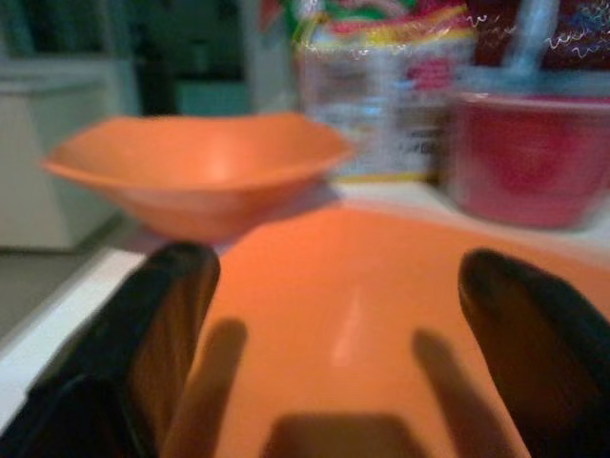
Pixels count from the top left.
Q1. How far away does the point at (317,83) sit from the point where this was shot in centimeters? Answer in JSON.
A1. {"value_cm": 32}

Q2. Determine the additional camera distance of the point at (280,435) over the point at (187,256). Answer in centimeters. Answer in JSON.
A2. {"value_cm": 3}

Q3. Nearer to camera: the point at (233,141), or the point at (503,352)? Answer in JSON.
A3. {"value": "point at (503,352)"}

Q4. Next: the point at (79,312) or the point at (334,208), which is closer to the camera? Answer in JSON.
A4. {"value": "point at (79,312)"}

